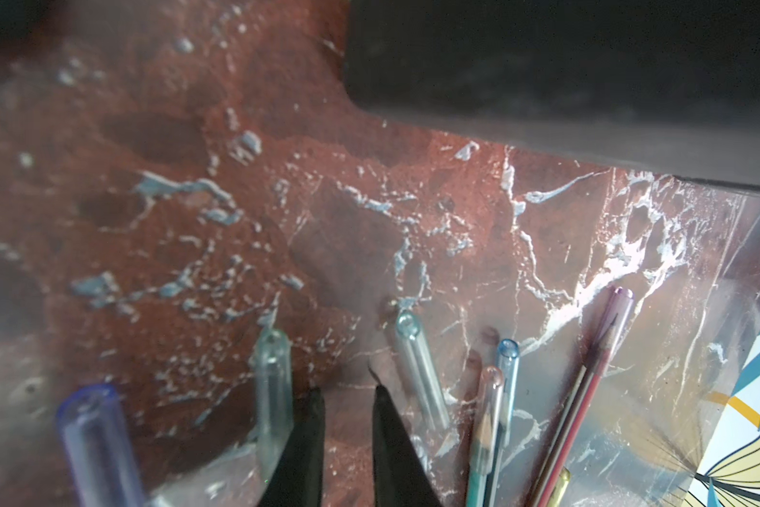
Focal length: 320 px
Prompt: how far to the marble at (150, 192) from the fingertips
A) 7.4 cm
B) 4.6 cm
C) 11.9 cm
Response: A)

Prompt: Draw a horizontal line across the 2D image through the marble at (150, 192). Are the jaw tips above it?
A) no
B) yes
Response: A)

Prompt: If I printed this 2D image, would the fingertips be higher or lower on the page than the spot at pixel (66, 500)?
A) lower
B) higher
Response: B)

